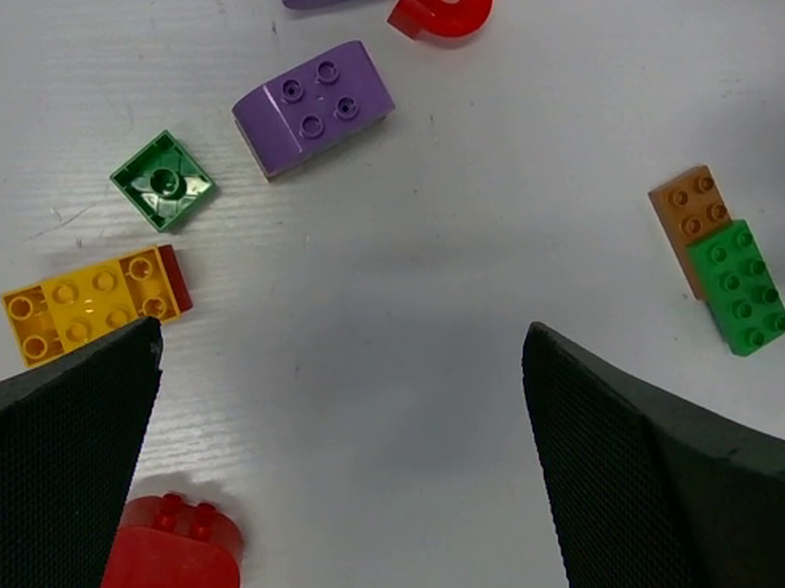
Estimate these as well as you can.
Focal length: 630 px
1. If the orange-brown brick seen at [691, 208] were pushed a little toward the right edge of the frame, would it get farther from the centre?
yes
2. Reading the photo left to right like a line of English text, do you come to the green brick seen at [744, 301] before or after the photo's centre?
after
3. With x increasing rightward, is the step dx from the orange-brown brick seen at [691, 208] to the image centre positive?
no
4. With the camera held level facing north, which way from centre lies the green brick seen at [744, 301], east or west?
east
